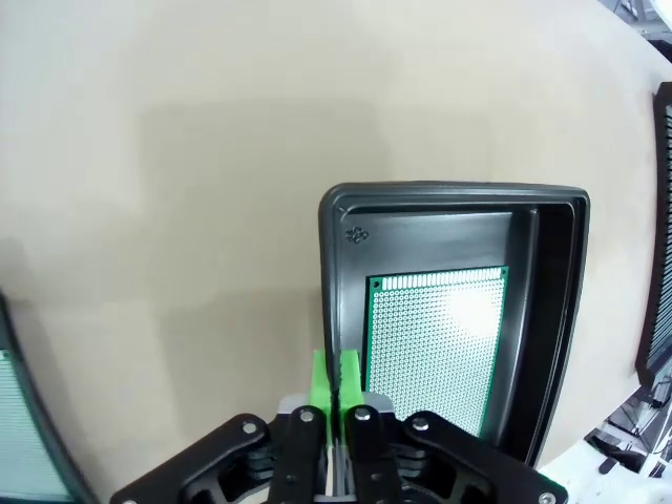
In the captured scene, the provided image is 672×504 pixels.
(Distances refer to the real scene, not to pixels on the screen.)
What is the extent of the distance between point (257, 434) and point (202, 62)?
0.574ft

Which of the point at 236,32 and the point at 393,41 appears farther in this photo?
the point at 393,41

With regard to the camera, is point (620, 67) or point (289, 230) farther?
point (620, 67)

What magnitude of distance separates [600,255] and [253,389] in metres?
0.370

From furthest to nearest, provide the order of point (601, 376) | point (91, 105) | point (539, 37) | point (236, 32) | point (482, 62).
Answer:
point (601, 376) → point (539, 37) → point (482, 62) → point (236, 32) → point (91, 105)

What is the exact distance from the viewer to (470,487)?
0.080 m

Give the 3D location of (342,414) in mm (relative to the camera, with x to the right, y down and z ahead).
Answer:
(2, 50, 114)

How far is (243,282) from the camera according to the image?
20.2 centimetres

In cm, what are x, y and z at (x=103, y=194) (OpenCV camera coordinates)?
(-11.7, -3.1, 16.4)

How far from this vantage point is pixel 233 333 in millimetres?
205

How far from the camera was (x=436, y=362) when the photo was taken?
175 millimetres

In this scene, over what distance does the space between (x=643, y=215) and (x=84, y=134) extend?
23.02 inches

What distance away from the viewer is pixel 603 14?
29.9 cm

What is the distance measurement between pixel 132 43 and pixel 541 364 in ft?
0.895

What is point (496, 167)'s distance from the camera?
0.258 m

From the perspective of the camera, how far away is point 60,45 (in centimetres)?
13.7

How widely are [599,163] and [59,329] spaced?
47.0 centimetres

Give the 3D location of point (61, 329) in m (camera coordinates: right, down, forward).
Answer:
(-0.149, 0.039, 0.165)

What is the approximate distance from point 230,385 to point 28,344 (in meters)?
0.124

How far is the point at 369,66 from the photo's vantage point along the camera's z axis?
0.679ft

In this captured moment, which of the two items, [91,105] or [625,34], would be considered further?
[625,34]

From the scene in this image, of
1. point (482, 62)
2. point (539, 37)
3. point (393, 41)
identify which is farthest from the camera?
point (539, 37)

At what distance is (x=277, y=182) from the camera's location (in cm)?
20.0
